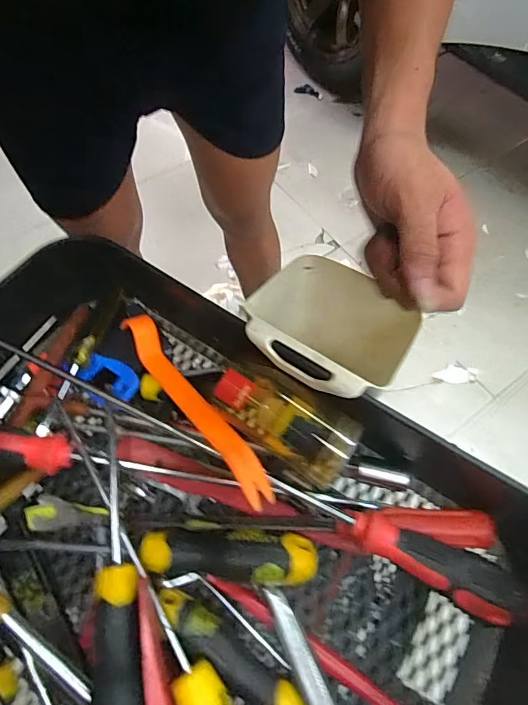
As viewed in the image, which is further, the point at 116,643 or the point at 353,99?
the point at 353,99

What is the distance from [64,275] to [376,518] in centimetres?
32.7

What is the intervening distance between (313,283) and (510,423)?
108.7 centimetres

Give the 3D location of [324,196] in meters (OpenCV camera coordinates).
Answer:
(0.209, -0.549, 1.490)

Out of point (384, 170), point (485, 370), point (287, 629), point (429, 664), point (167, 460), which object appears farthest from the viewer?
point (485, 370)

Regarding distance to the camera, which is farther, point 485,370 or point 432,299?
point 485,370

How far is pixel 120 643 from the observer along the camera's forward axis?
0.862 ft

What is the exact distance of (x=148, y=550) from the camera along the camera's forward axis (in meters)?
0.305

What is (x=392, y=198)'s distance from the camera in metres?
0.249

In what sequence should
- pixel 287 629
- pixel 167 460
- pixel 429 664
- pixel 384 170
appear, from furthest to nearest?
pixel 429 664 > pixel 167 460 > pixel 287 629 > pixel 384 170

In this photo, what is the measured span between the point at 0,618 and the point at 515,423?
4.141 ft

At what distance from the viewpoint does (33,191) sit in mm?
584

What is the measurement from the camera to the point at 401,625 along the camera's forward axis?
45.6 cm

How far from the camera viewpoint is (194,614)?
28.7cm

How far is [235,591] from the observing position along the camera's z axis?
31.2 centimetres

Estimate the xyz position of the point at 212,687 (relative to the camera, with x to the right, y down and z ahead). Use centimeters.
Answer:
(-2.7, 17.9, 26.1)

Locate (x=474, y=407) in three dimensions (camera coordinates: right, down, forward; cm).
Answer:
(52.9, 13.3, 111.7)

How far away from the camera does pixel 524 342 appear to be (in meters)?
1.225

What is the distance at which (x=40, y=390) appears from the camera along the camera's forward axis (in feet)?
1.188

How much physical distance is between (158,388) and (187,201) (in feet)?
3.939

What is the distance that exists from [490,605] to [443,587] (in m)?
0.026

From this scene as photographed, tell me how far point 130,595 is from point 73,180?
482 mm

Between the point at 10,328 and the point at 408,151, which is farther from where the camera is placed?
the point at 10,328
